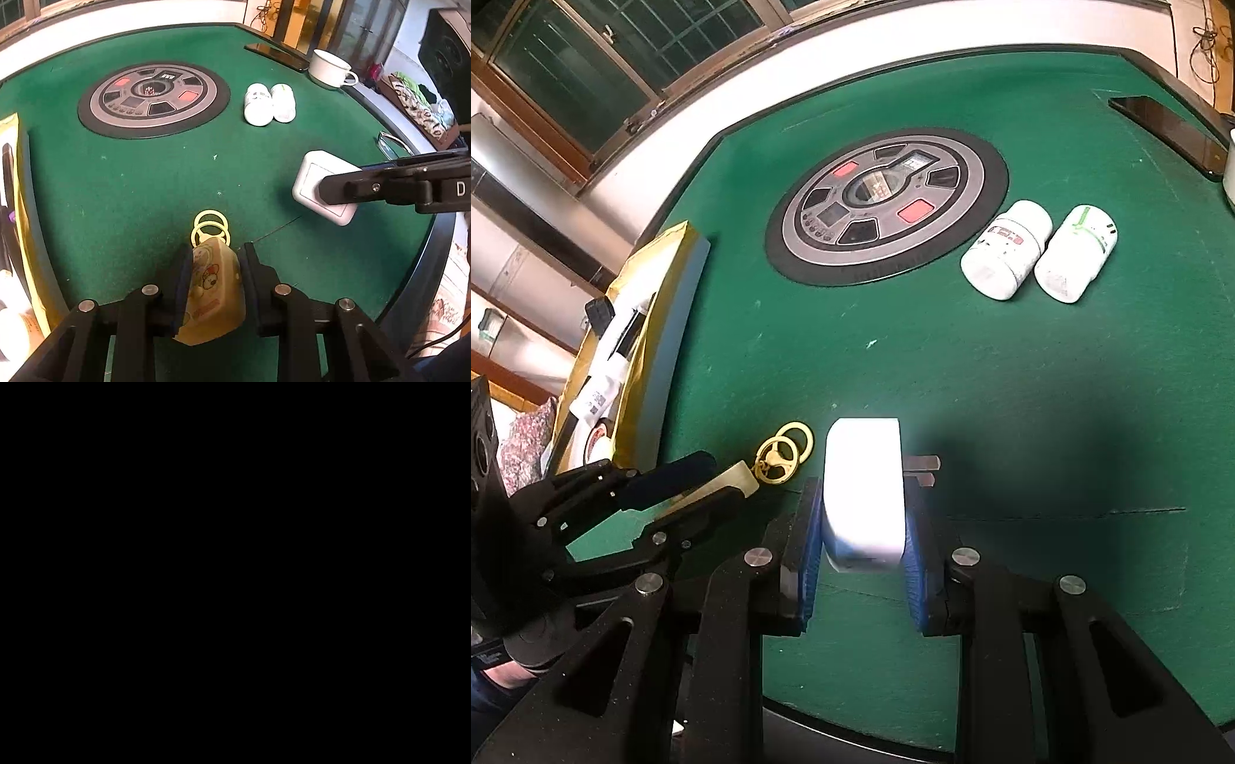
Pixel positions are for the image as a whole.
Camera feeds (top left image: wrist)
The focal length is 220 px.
<question>the depth at the green felt table at (x=128, y=187)? Use a full sentence.</question>
<answer>From the viewpoint of this photo, the green felt table at (x=128, y=187) is 7.2 inches away.</answer>
<question>Checking: how far is the spot at pixel (x=209, y=88) from the adapter at (x=313, y=177)? Use a full sentence.</question>
<answer>Measured point to point, the spot at pixel (x=209, y=88) and the adapter at (x=313, y=177) are 9.2 inches apart.</answer>
<question>dist the spot at pixel (x=108, y=252) to the green felt table at (x=128, y=187)? Use a full sentence.</question>
<answer>The Euclidean distance from the spot at pixel (x=108, y=252) to the green felt table at (x=128, y=187) measures 2.5 inches.</answer>
<question>Give the 3D distance separating the spot at pixel (x=211, y=213) and the spot at pixel (x=214, y=234). Use a full sentence.</question>
<answer>The spot at pixel (x=211, y=213) and the spot at pixel (x=214, y=234) are 0.7 inches apart.</answer>
